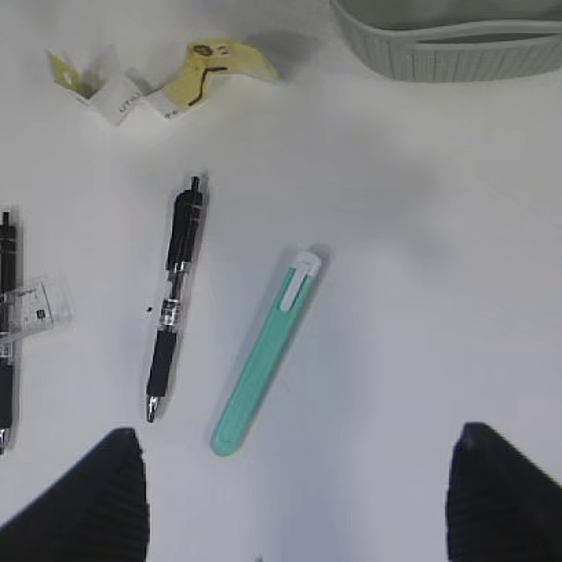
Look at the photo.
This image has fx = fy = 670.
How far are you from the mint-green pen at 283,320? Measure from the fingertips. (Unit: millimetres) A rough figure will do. 263 mm.
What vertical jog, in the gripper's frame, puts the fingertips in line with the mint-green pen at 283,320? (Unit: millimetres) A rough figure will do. Down 93 mm.
